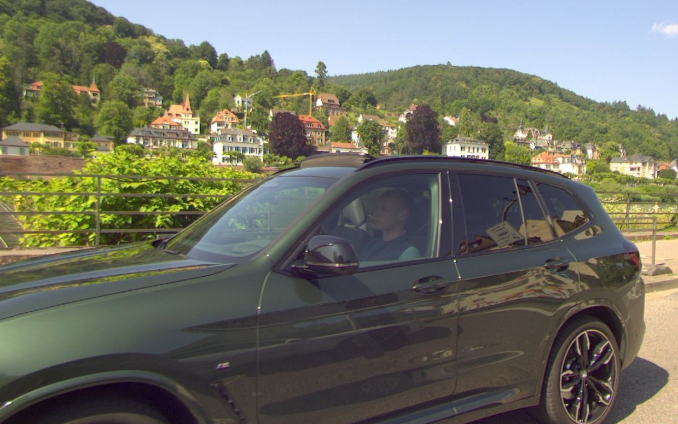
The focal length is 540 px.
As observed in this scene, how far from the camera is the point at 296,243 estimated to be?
2.59 metres

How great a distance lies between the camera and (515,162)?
11.2 feet

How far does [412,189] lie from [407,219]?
0.66 feet

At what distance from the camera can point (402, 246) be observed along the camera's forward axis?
323 cm

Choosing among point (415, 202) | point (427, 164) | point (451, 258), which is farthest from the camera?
point (415, 202)

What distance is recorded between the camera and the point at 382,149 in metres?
3.21

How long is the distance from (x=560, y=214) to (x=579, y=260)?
315 mm

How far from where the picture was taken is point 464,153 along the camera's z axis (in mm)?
3433

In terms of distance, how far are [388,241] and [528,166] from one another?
3.46 feet

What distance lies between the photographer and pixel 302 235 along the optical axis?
95.8 inches

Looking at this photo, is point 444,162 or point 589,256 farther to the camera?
point 589,256

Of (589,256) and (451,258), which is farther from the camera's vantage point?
(589,256)

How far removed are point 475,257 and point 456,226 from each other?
0.68ft

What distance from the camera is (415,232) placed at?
10.8 feet

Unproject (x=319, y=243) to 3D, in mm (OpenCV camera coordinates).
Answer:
(-92, 137, 2519)

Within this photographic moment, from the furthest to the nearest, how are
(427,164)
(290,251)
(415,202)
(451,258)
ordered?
(415,202)
(427,164)
(451,258)
(290,251)

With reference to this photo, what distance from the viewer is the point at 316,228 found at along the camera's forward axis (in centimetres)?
256

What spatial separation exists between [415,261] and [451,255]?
0.88ft

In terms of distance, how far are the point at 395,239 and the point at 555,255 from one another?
38.6 inches

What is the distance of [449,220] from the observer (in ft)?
10.5

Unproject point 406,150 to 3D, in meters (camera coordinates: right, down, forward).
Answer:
(0.43, -0.37, 3.39)

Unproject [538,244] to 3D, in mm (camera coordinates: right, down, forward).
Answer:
(1203, 185, 3242)

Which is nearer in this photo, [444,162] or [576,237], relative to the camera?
[444,162]
